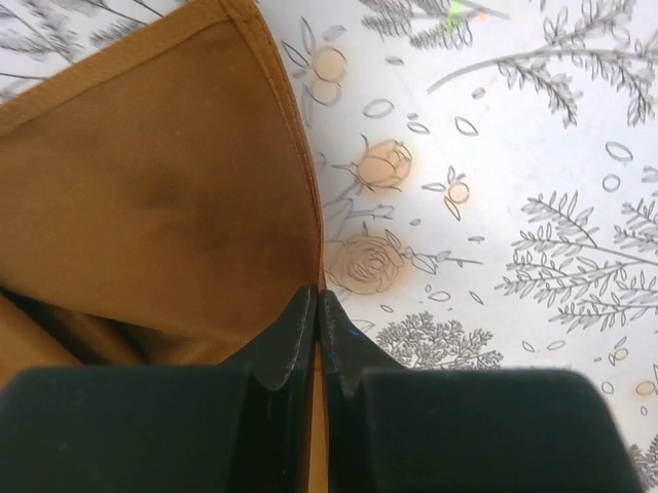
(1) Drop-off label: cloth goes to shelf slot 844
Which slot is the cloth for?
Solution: Shelf slot 844
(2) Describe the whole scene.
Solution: A brown-orange cloth with a stitched hem lies on the left, with some folds near the bottom. Under it is a white surface printed with grey leafy sprigs and pale orange flowers. Two dark gripper fingers come in from the bottom edge, with their tips together at the cloth's edge.
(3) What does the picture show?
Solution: A dark gripper is over a brown cloth lying on a white surface printed with flowers and leaves.
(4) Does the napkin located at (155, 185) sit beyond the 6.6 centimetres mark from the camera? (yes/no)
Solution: yes
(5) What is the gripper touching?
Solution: Its fingertips appear to be pinching the edge of the brown cloth.
